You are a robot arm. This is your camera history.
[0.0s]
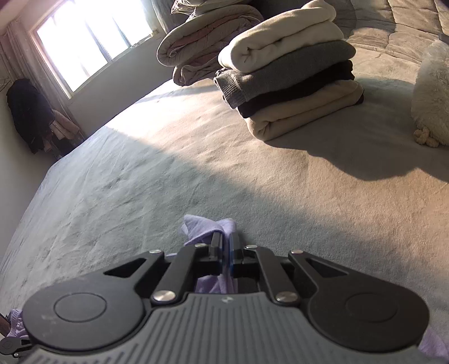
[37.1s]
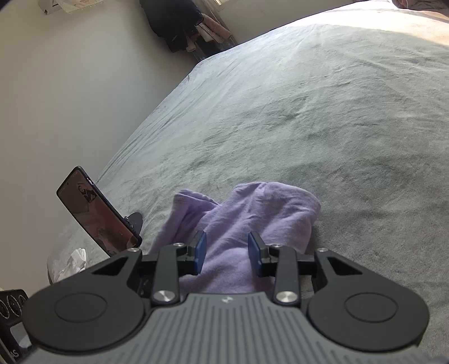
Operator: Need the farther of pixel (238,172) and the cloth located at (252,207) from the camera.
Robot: pixel (238,172)
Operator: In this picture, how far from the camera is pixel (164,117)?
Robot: 80.5 cm
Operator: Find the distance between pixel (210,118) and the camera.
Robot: 46.2 cm
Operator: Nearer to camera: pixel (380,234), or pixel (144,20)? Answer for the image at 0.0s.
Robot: pixel (380,234)
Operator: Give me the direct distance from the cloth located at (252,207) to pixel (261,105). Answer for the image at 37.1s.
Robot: 25.9 cm
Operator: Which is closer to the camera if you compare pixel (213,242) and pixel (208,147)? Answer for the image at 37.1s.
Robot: pixel (213,242)
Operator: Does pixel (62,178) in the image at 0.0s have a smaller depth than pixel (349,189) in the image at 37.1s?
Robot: nope
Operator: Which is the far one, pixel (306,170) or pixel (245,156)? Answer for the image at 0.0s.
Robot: pixel (245,156)
